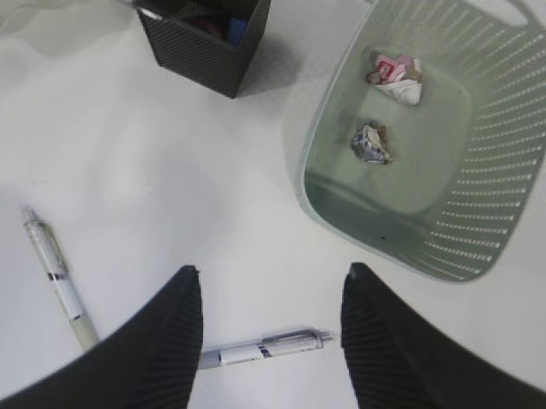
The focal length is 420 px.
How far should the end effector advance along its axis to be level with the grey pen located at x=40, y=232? 19.1cm
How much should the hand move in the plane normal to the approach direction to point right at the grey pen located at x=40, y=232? 17.6cm to the left, 9.4cm down
